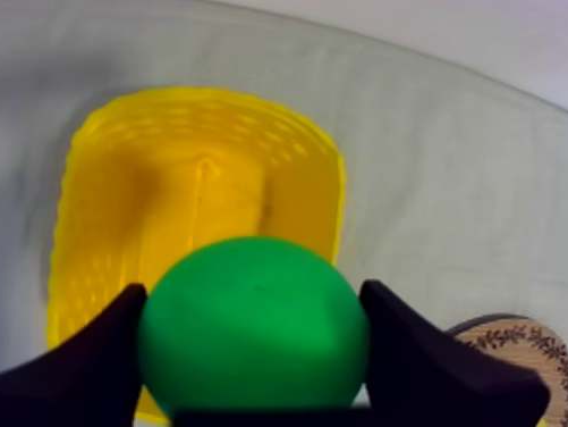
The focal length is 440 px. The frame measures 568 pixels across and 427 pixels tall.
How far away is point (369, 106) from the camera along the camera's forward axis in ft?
1.379

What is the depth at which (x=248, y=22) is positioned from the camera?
401 mm

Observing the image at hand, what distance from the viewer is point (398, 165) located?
0.425 metres

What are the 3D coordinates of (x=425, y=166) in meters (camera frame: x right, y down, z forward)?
(0.145, -0.048, 0.429)

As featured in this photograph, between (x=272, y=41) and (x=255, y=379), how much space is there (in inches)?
14.45

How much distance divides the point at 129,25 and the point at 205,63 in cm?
8.6

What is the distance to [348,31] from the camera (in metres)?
0.417

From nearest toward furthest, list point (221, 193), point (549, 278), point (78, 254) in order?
point (78, 254) → point (221, 193) → point (549, 278)

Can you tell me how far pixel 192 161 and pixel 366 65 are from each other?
20.0 cm

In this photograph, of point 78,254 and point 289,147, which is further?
point 289,147

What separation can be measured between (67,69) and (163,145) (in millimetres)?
129

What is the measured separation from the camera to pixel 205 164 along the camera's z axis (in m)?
0.379

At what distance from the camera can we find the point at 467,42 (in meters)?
0.390

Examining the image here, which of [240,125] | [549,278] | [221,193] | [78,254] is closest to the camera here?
[78,254]

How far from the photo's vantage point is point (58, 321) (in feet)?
0.823

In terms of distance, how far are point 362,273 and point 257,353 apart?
322 mm

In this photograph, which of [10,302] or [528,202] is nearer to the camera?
[10,302]

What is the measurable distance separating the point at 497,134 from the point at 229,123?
0.306 metres

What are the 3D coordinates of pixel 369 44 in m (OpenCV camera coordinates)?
(0.089, -0.172, 0.421)

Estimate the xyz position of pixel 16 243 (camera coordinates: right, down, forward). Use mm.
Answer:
(-246, 28, 351)

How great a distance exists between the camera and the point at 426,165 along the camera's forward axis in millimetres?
430

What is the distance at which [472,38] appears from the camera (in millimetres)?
380

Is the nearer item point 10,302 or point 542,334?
point 10,302
